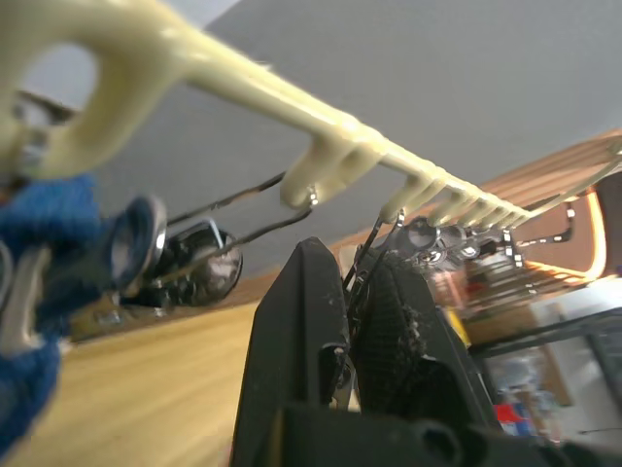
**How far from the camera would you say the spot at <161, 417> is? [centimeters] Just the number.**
29.4

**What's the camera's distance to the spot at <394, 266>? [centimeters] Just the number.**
8.1

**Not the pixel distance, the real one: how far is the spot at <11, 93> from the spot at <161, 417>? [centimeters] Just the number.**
29.1

